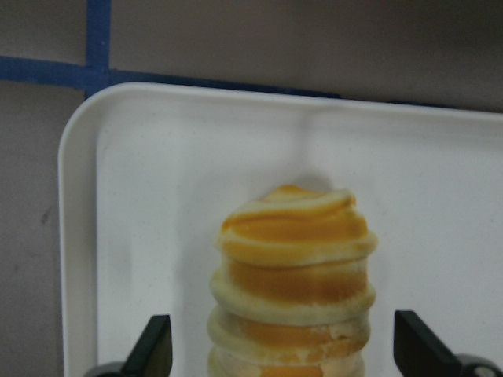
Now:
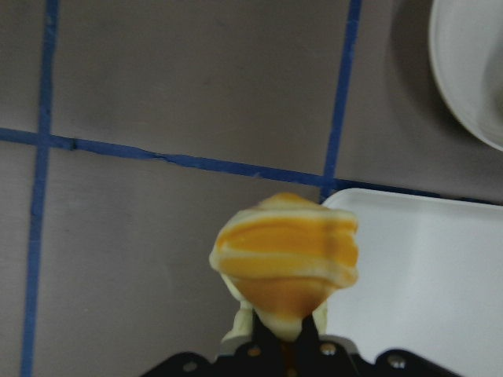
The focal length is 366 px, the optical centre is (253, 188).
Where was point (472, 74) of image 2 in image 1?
out of view
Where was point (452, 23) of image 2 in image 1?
out of view
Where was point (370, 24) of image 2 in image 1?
out of view
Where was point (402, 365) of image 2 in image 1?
on the gripper
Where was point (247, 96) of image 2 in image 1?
out of view
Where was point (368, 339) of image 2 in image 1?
out of view
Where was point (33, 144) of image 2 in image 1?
out of view
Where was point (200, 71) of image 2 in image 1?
out of view
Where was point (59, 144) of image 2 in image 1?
out of view
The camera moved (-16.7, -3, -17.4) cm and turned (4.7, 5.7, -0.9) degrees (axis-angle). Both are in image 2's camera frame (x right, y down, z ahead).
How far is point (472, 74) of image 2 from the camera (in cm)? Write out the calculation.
Same point in image 1: out of view, so can't triangulate
Estimated depth ≈ 31.6 cm
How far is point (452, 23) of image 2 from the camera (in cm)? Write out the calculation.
Same point in image 1: out of view, so can't triangulate
Estimated depth ≈ 30.6 cm
